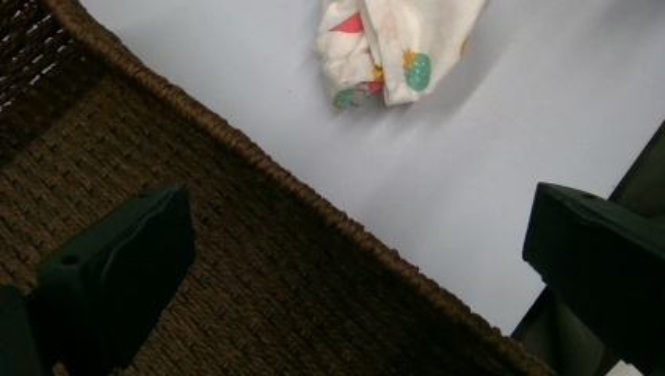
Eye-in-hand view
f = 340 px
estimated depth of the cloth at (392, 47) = 0.218 m.
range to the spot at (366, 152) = 0.236 m.
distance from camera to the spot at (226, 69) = 0.260 m.
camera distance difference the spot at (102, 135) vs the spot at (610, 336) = 0.185 m.
